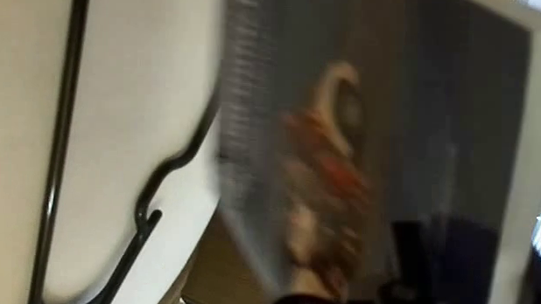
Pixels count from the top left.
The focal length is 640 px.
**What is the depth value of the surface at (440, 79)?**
13.9 centimetres.

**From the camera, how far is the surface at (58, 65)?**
29.0 centimetres.

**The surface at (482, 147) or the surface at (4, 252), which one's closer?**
The surface at (482, 147).

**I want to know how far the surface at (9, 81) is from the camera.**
26.8 centimetres.

